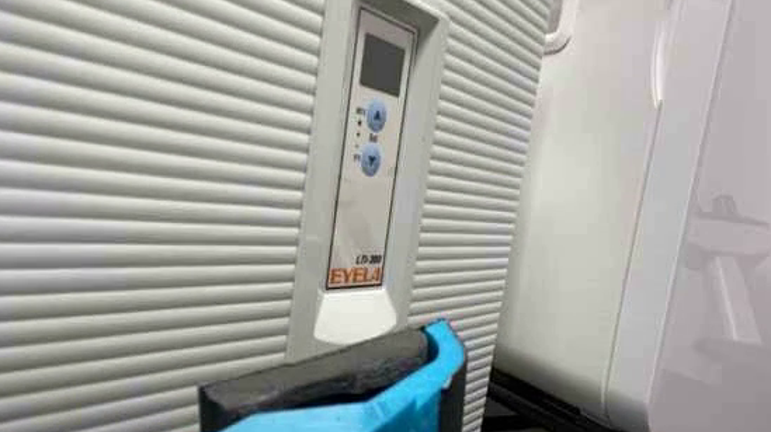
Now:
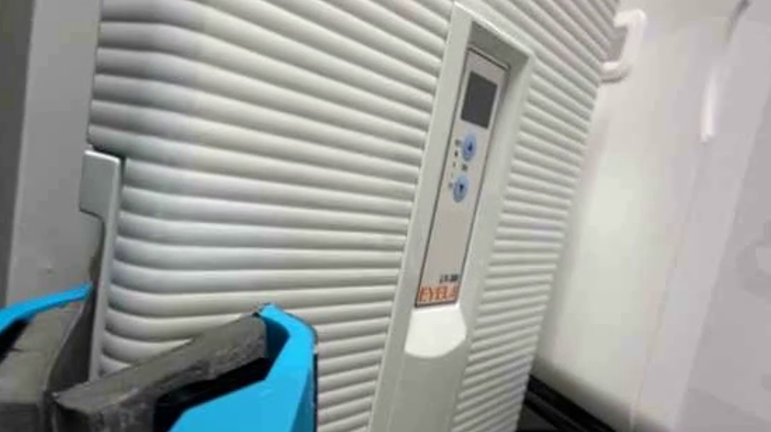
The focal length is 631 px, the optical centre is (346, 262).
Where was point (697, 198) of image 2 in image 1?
[653, 168]
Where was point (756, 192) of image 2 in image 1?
[712, 159]
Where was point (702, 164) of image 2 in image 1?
[656, 133]
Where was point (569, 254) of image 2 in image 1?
[523, 234]
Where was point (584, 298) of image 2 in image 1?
[541, 279]
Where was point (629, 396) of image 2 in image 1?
[597, 376]
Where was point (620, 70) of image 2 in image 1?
[558, 42]
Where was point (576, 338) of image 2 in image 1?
[535, 321]
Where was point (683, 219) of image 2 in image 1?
[639, 191]
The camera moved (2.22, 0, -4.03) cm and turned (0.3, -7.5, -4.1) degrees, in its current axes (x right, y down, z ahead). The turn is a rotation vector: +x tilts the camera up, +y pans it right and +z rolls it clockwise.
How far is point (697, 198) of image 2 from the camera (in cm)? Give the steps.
In image 1: (653, 168)
Lens distortion: small
Corrected for the turn = (653, 168) rotated by (-0.3, 7.5, 4.1) degrees = (769, 191)
Shift in x = 769 - 697 = 72 px
Pixels from centre = 769 - 346 = 423 px
Depth = (focal length × move right - pixels from centre × move ahead) / shift = (631 × 2.22 - 423 × (-4.03)) / 72 = (1400.82 - (-1704.69)) / 72 = 3105.51 / 72 = 43.1 cm
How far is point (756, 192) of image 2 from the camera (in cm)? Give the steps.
In image 1: (712, 159)
Lens distortion: small
Corrected for the turn = (712, 159) rotated by (-0.3, 7.5, 4.1) degrees = (839, 185)
Shift in x = 839 - 756 = 83 px
Pixels from centre = 839 - 346 = 493 px
Depth = (focal length × move right - pixels from centre × move ahead) / shift = (631 × 2.22 - 493 × (-4.03)) / 83 = (1400.82 - (-1986.79)) / 83 = 3387.61 / 83 = 40.8 cm
